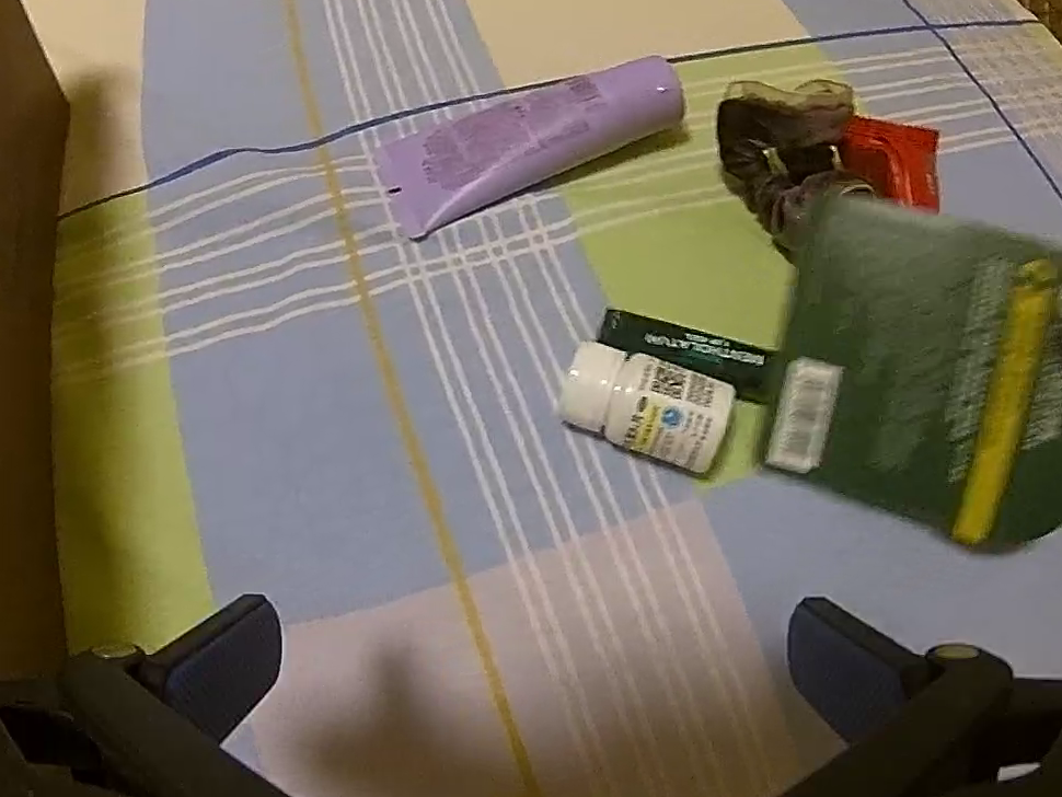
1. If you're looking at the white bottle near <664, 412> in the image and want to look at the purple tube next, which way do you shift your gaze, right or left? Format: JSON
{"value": "left"}
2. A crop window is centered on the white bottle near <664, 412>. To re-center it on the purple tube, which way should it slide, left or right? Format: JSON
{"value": "left"}
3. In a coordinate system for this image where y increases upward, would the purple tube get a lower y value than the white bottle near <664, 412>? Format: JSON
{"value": "no"}
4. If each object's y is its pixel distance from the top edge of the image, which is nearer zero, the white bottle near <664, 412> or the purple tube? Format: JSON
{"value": "the purple tube"}
